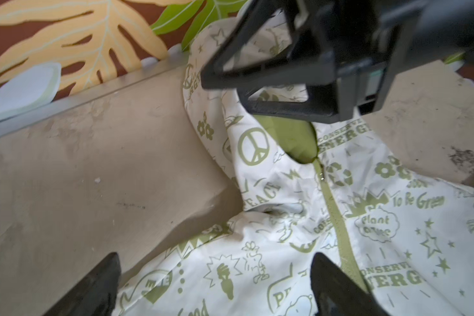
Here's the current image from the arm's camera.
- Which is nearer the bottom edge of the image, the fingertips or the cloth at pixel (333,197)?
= the fingertips
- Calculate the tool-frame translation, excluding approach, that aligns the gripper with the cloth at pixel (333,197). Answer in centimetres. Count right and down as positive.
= 12.8, 6.7
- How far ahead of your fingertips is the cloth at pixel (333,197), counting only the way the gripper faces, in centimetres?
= 12.2
